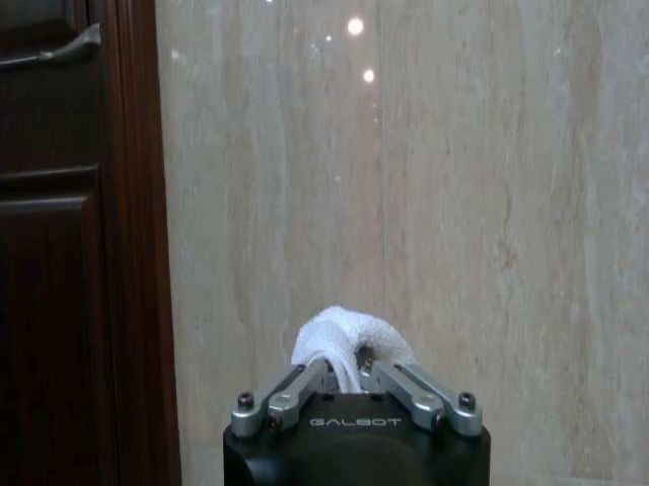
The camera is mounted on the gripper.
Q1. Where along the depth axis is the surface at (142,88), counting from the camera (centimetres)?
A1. 35.0 cm

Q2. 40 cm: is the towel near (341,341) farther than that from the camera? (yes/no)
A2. no

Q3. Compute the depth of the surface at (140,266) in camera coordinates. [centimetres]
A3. 36.3 cm

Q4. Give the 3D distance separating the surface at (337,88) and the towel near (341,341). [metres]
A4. 0.213 m

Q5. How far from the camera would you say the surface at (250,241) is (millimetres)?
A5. 353 mm

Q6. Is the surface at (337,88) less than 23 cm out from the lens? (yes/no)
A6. no

